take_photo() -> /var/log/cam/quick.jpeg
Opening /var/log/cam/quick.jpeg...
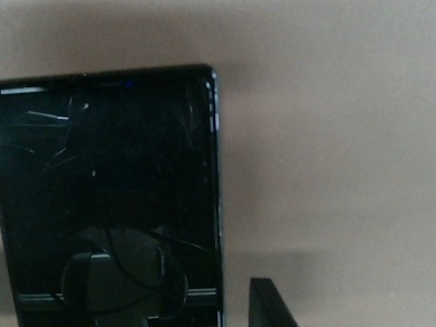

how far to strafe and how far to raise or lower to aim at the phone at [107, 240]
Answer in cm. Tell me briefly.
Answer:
The offset is 0.4 centimeters to the left and 2.9 centimeters up.
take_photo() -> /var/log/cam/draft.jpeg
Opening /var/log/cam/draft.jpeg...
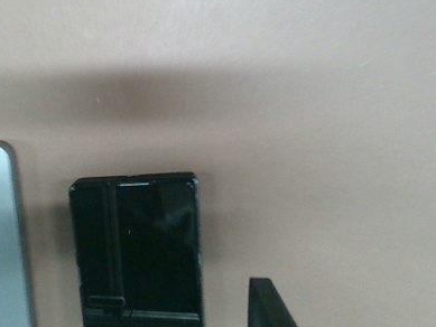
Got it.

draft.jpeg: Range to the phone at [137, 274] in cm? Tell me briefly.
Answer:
Somewhere near 24.2 centimeters.
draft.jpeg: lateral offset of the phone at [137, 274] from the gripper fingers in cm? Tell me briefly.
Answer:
0.2 centimeters to the right, approximately.
